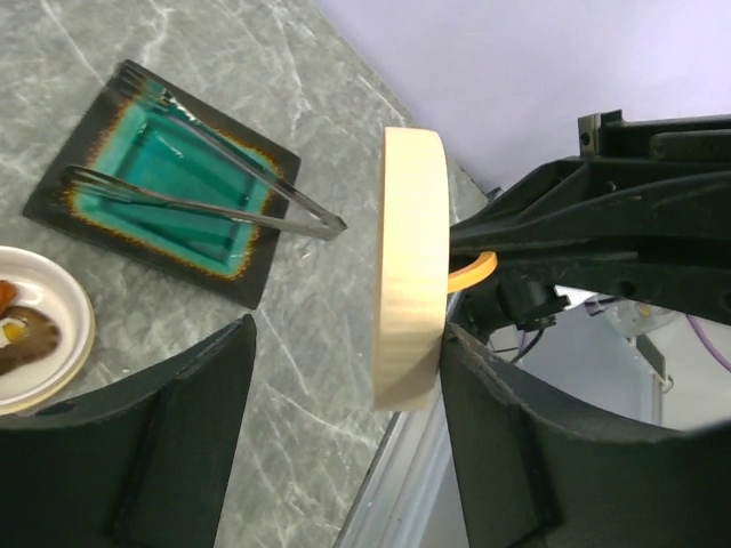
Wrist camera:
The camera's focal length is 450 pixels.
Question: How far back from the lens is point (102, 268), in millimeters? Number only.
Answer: 390

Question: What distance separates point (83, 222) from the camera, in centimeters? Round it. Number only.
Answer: 38

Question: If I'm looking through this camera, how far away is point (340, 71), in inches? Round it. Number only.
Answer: 27

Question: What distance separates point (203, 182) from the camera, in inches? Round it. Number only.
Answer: 18

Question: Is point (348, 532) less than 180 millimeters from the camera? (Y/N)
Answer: N

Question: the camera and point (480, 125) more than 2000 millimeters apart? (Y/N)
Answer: N

